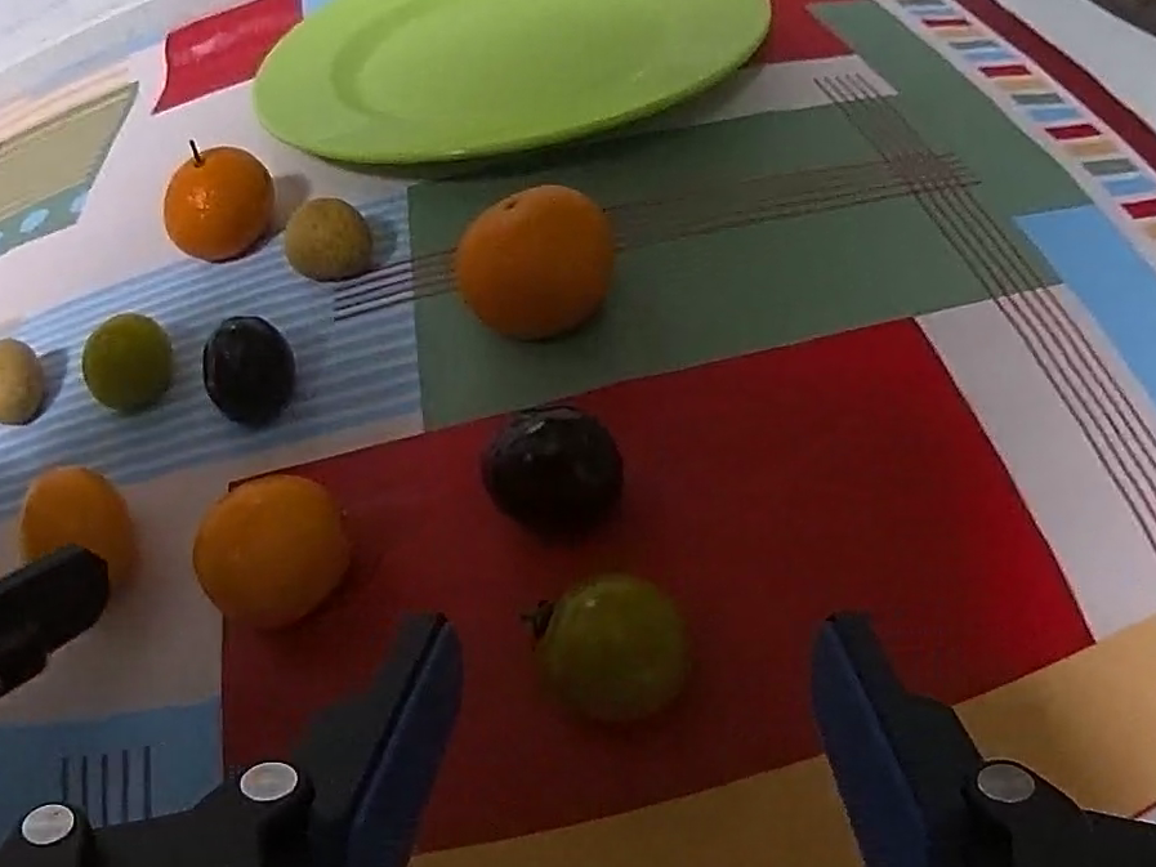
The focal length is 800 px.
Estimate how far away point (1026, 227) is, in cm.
22.7
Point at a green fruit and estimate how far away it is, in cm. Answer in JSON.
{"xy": [614, 646], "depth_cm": 13.3}
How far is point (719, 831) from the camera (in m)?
0.130
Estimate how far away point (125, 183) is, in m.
0.290
